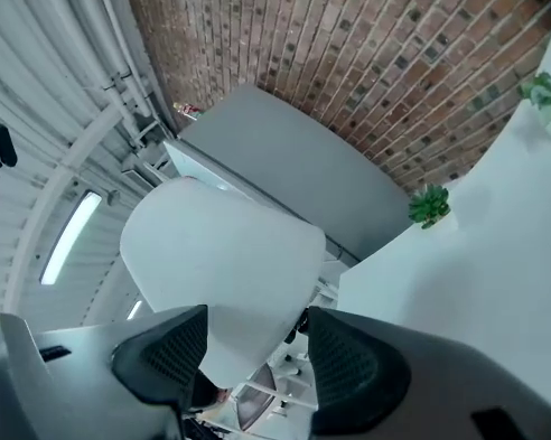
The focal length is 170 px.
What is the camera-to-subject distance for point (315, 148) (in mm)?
733

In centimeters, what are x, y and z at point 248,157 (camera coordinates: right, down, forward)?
(-10.5, -24.9, 64.3)

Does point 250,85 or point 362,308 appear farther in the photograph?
point 250,85

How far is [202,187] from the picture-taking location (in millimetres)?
159

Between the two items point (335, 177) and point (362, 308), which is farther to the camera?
point (335, 177)

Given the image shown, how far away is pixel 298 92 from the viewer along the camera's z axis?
754mm

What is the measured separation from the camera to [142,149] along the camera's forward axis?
4.960 feet

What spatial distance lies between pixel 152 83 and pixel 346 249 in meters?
2.092

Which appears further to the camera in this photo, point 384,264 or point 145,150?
point 145,150

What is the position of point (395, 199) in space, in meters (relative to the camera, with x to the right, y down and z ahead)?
(0.613, -0.103, 0.783)

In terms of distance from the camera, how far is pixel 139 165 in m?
1.655

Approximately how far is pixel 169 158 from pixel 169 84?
0.719 meters

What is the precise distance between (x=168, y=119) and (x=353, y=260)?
2.284 m

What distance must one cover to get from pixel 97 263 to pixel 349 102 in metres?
3.875

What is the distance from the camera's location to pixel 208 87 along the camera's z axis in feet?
3.224

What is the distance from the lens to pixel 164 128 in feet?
5.023

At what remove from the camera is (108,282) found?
2.277 meters
